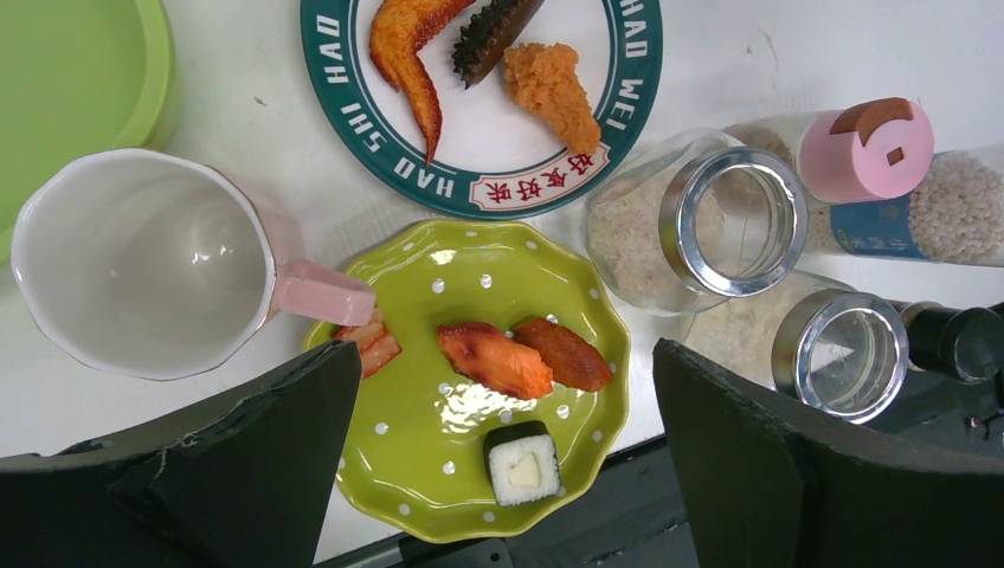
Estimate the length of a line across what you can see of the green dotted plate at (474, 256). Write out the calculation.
Actual size: about 19.0 cm
Edge pixels: (477, 537), (493, 222)
Size in the image = sqrt((493 - 477)^2 + (537 - 222)^2) = 315 px
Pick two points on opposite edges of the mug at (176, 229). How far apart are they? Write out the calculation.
Actual size: about 7.9 cm
Edge pixels: (151, 150), (219, 366)
Size in the image = sqrt((219 - 151)^2 + (366 - 150)^2) = 226 px
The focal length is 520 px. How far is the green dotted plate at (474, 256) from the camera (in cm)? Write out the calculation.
Depth = focal length * actual size / size in the image = 520 * 19.0 / 315 = 31.4 cm
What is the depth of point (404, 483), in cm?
31.3
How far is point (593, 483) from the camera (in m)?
0.353
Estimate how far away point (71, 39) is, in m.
0.263
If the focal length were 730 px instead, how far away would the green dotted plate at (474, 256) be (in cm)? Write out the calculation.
Depth = focal length * actual size / size in the image = 730 * 19.0 / 315 = 44.0 cm
